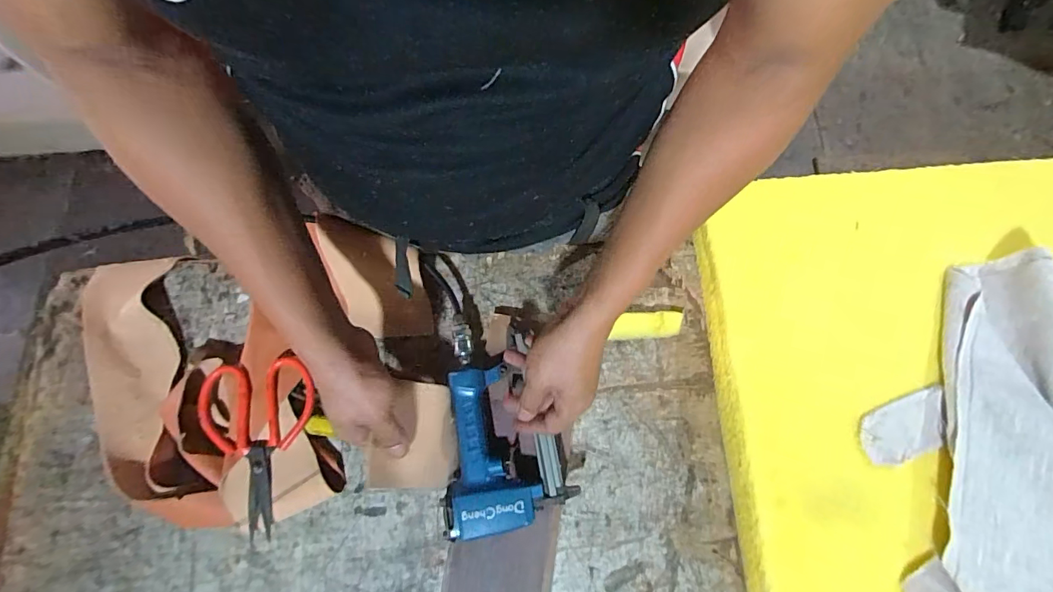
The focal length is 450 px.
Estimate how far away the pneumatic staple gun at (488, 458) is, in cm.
49.7
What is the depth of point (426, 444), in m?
0.449
